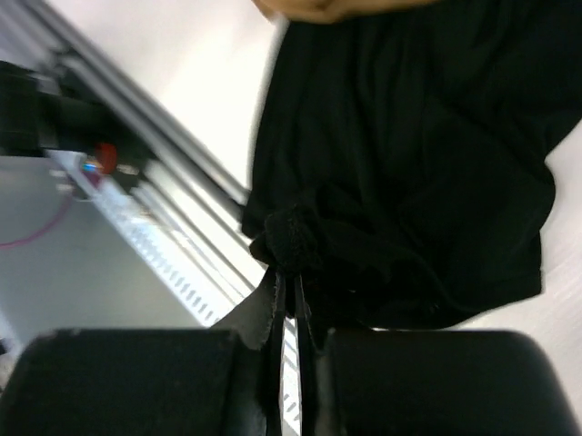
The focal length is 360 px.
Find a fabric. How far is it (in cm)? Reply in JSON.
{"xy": [411, 126], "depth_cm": 27.5}
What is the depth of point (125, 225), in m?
0.451
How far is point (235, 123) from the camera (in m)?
0.364
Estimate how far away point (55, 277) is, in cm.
53.2
